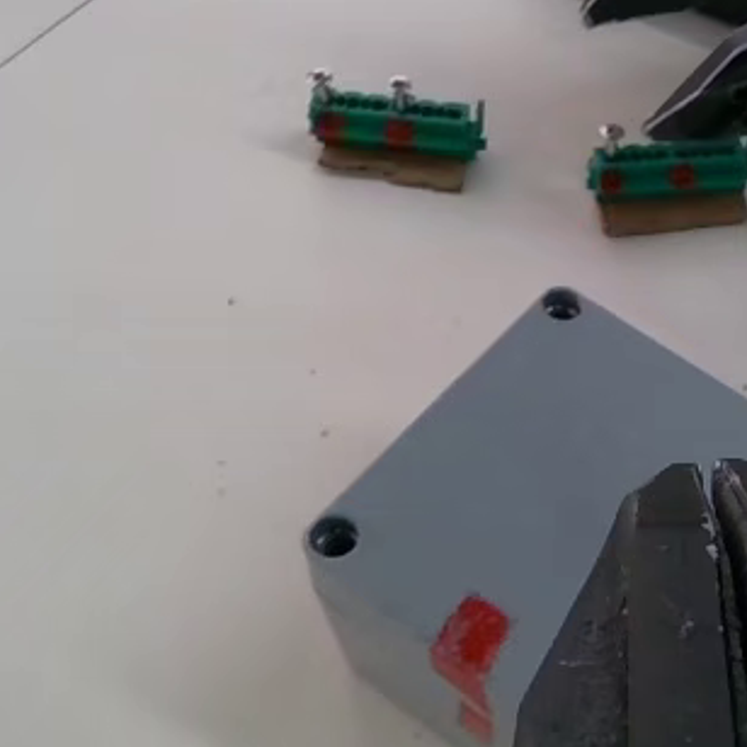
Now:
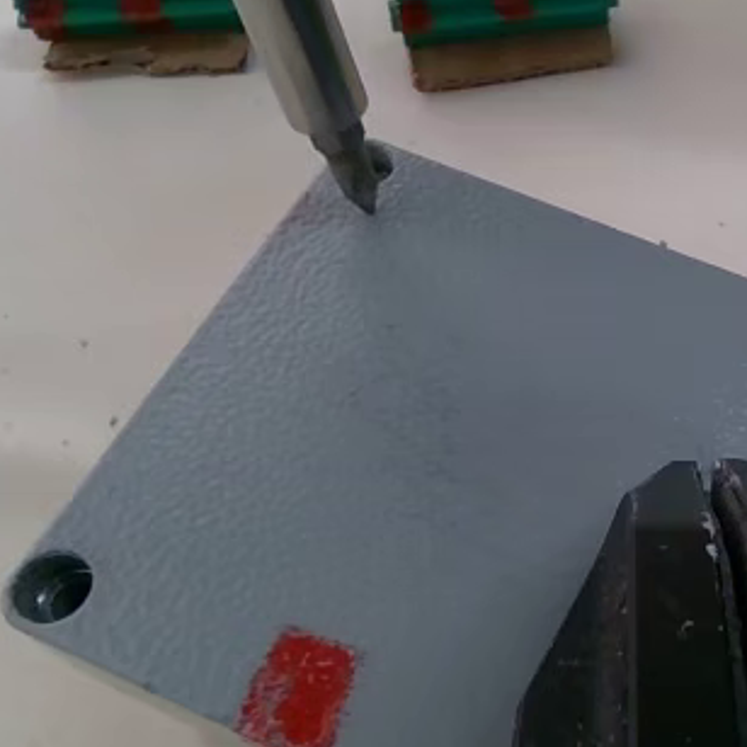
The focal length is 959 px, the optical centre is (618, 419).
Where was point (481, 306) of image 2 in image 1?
[628, 411]
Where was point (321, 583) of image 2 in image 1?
[496, 570]
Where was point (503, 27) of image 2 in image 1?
[665, 196]
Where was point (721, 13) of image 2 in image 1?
out of view
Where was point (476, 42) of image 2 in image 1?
[643, 203]
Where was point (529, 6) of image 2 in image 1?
[689, 184]
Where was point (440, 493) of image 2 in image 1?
[581, 529]
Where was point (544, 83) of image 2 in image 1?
[688, 242]
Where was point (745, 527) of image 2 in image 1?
on the gripper
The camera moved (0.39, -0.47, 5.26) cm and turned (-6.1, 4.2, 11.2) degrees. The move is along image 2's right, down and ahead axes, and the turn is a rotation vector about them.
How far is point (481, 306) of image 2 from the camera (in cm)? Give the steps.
Match in image 1: (628, 411)
Lens distortion: small
With the camera's turn undone = (628, 411) rotated by (6.1, -4.2, -11.2) degrees = (546, 314)
Shift in x = 546 - 481 = 65 px
Pixels from centre = 546 - 618 = -72 px
Depth = (focal length · move right - pixels from centre · move ahead) / shift = (959 · 0.39 - (-72) · 5.26) / 65 = (374.01 - (-378.72)) / 65 = 752.73 / 65 = 11.6 cm
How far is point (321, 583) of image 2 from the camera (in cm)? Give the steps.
Match in image 1: (496, 570)
Lens distortion: small
With the camera's turn undone = (496, 570) rotated by (6.1, -4.2, -11.2) degrees = (448, 496)
Shift in x = 448 - 321 = 127 px
Pixels from centre = 448 - 618 = -170 px
Depth = (focal length · move right - pixels from centre · move ahead) / shift = (959 · 0.39 - (-170) · 5.26) / 127 = (374.01 - (-894.2)) / 127 = 1268.21 / 127 = 10.0 cm
